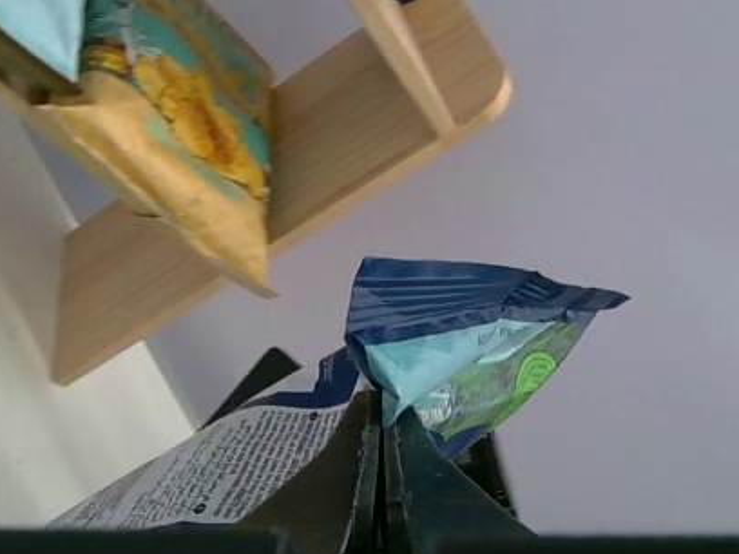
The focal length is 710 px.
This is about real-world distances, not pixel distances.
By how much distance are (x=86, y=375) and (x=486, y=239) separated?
42.2cm

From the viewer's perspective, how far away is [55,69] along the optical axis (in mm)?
423

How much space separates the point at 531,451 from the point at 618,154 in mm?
333

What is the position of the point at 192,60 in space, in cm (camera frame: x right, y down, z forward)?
(-12.9, -15.8, 53.4)

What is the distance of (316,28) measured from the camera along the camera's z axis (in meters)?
0.817

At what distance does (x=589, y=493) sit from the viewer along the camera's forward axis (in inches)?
30.19

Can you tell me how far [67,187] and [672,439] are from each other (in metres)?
0.736

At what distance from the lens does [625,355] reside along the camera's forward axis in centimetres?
73.9

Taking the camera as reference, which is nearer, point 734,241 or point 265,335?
point 734,241

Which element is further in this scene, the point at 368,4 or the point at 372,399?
the point at 368,4

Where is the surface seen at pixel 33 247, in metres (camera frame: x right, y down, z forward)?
(-0.340, -0.030, 0.729)

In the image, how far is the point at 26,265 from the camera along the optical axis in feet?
2.307

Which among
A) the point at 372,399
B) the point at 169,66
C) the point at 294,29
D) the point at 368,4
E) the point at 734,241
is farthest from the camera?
the point at 294,29

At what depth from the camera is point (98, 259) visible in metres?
0.716

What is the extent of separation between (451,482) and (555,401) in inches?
27.73

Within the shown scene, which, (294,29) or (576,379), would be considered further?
(294,29)

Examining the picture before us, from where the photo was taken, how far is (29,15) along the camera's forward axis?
41.8cm

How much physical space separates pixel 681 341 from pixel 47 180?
2.349 ft

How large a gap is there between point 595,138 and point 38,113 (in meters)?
0.520

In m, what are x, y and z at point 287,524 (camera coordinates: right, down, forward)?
(-0.009, 0.028, 0.080)

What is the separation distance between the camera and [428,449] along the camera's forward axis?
10.7 centimetres

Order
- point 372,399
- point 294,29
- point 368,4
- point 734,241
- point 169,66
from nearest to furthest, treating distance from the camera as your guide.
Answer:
1. point 372,399
2. point 368,4
3. point 169,66
4. point 734,241
5. point 294,29

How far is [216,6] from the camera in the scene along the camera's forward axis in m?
0.838
